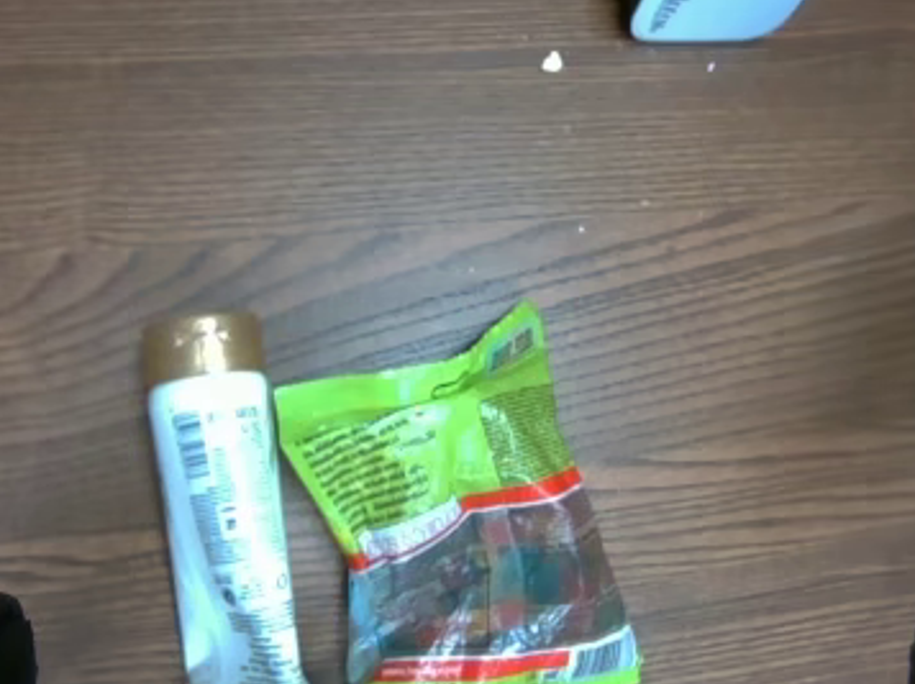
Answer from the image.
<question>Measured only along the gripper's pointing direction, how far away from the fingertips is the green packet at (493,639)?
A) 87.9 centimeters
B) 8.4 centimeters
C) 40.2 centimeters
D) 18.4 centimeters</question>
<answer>D</answer>
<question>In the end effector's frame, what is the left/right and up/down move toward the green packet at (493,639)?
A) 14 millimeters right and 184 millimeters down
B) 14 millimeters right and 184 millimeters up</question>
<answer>A</answer>
